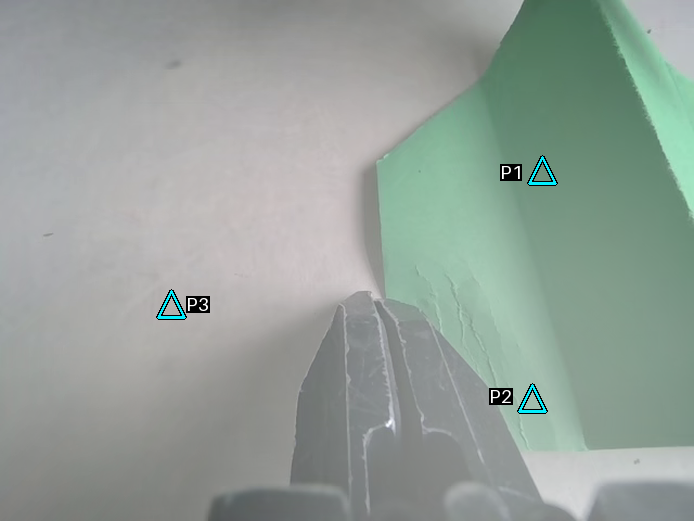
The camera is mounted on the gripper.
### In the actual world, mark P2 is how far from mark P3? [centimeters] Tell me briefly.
My estimate is 8.7 centimeters.

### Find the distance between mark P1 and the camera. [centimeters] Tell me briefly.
Approximately 10.6 centimeters.

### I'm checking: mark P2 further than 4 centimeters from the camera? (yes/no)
Yes

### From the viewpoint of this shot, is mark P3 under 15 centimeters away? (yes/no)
Yes

